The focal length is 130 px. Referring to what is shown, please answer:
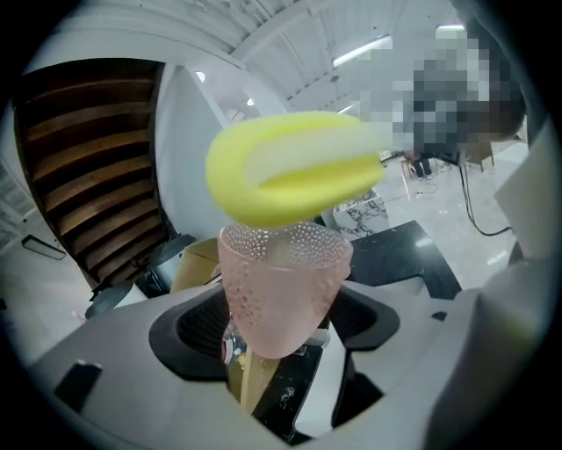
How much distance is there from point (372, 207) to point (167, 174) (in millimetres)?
2176

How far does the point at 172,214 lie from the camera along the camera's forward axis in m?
1.594

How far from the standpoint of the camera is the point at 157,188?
120.8 centimetres

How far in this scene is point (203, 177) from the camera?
3.274 feet

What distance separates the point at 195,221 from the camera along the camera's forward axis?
4.446 ft

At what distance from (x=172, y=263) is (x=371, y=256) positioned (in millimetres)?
1321

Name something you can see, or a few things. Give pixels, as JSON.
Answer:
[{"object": "cup", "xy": [283, 281]}]

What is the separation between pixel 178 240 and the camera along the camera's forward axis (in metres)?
1.006

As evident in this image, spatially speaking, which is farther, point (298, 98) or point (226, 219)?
point (298, 98)

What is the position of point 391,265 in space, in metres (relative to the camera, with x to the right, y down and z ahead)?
(0.389, 0.157, 0.364)

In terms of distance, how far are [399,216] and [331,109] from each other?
14.645 feet

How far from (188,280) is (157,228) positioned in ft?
5.242

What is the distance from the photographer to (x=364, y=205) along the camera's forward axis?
1.017 meters

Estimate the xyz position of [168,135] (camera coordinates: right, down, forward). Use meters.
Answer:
(-1.123, -0.860, 0.960)

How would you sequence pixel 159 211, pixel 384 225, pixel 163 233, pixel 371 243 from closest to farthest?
1. pixel 371 243
2. pixel 384 225
3. pixel 159 211
4. pixel 163 233

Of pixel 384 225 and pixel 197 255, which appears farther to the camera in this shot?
pixel 384 225

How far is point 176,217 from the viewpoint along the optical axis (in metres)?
1.569

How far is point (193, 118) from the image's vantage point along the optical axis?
2.521 feet
